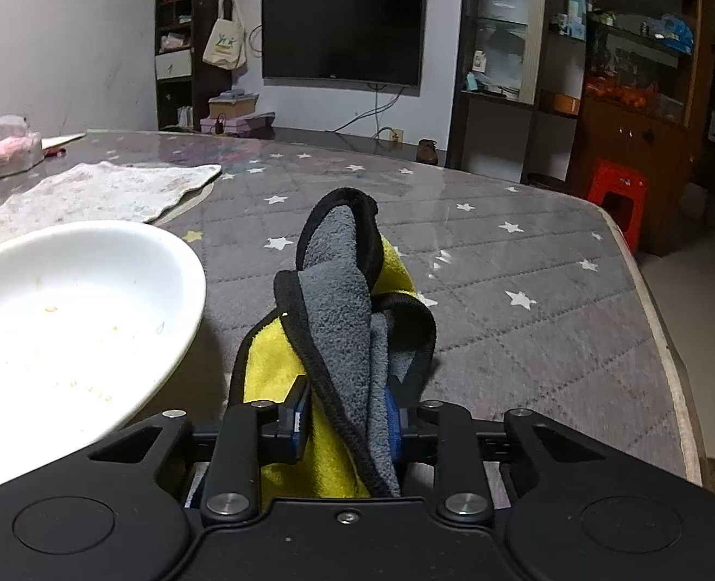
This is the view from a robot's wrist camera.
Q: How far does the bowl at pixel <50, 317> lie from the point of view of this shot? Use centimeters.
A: Around 21.1 cm
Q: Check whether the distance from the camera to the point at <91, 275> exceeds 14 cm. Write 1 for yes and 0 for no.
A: 1
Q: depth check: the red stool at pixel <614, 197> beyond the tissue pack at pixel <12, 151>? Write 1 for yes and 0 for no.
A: 1
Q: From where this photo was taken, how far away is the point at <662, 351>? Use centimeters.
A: Around 22.7 cm
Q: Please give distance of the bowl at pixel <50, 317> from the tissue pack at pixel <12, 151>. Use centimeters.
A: Around 57.2 cm
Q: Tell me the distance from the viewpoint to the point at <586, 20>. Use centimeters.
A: Around 142.3 cm
